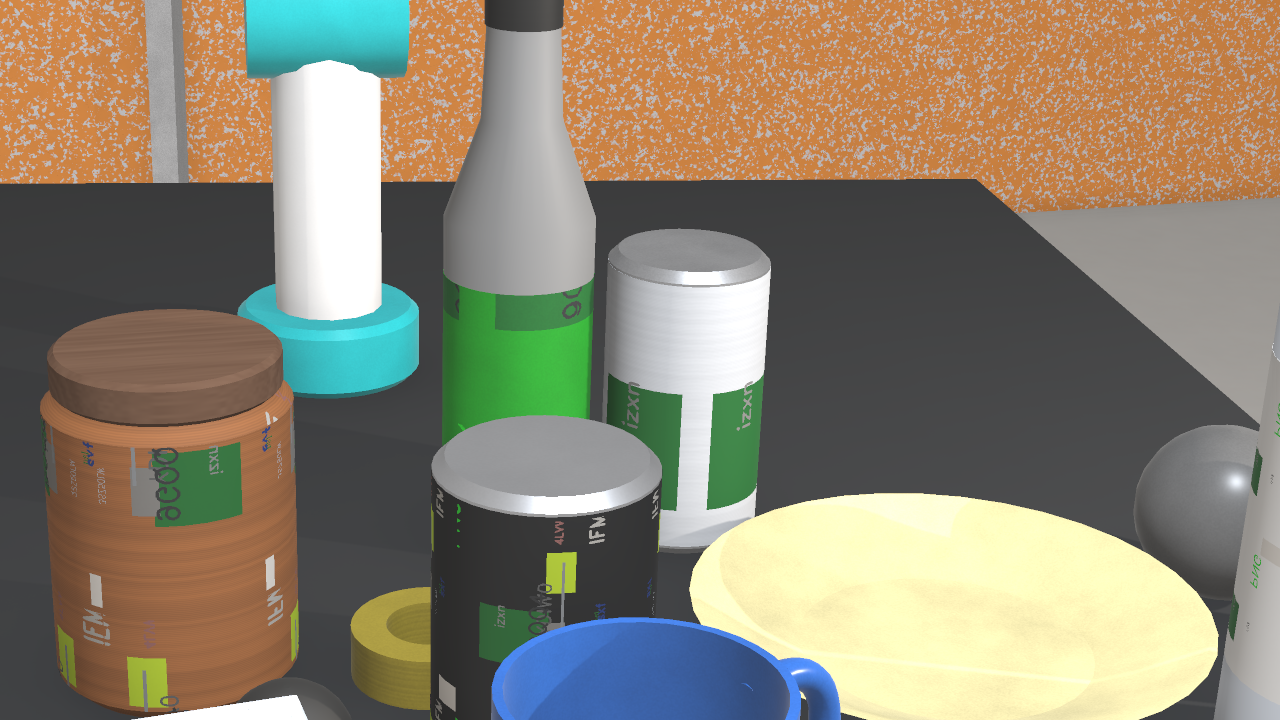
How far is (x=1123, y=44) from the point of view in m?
3.652

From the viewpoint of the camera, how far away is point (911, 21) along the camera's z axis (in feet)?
11.490

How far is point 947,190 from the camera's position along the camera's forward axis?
1.378 m

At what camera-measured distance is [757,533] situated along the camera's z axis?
2.657 feet

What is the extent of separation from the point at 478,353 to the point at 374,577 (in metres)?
0.099

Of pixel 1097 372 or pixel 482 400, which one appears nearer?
pixel 482 400

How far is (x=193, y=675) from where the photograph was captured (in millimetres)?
689

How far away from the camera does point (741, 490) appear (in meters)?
0.835

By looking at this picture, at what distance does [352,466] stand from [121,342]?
22.8 cm

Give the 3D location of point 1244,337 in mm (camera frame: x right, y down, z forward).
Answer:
(926, -34, 3107)

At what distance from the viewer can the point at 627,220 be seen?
50.45 inches

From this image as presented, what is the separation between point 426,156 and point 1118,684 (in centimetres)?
266.9

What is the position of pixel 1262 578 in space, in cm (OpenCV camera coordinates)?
(20.1, 7.1, 65.6)

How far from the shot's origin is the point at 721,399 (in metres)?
0.811

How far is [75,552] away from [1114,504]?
0.456 meters

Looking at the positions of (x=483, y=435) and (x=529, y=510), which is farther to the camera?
(x=483, y=435)

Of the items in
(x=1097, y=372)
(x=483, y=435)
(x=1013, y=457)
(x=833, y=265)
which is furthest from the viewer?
(x=833, y=265)
